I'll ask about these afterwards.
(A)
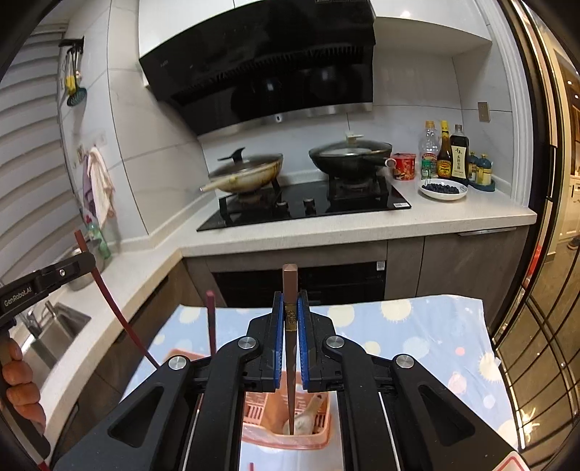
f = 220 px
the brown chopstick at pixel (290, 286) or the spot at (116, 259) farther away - The spot at (116, 259).
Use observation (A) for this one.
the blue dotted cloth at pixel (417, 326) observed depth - 0.34m.
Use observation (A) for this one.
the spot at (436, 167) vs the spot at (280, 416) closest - The spot at (280, 416).
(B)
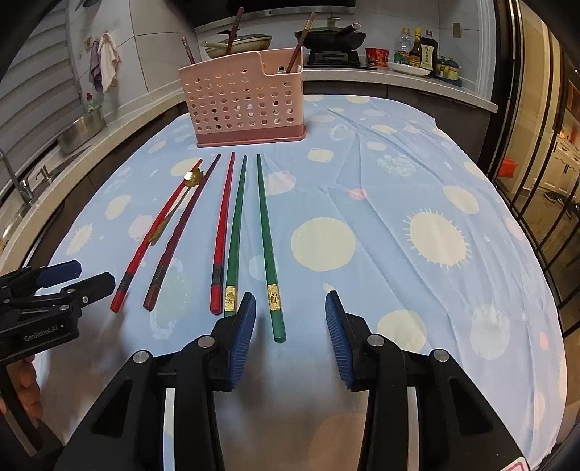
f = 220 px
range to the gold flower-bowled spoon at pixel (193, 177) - 0.25m.
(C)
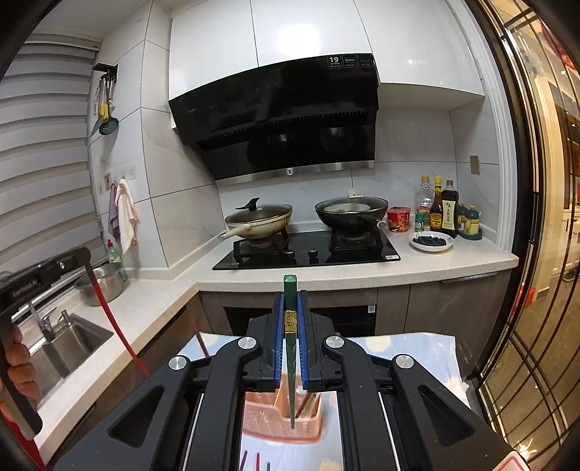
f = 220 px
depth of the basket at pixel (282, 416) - 0.24m.
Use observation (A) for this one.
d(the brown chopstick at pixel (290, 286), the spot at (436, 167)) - 1.04m.
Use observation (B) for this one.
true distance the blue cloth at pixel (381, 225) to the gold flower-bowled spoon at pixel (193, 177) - 0.22m.
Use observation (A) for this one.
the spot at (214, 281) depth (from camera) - 0.78m.
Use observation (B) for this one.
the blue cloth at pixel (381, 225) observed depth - 0.19m.
